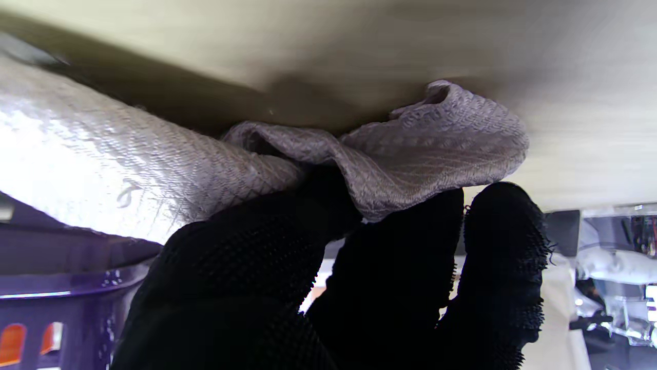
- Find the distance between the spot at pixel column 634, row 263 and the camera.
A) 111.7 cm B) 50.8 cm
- A)
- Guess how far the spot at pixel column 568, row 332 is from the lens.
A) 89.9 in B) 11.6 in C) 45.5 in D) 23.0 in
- D)
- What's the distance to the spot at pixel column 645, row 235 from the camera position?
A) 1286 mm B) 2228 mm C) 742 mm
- A)
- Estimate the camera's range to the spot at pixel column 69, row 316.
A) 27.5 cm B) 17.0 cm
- B)
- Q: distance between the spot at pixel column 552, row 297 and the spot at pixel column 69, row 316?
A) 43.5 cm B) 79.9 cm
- B)
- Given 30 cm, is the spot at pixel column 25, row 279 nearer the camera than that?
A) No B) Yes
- B)
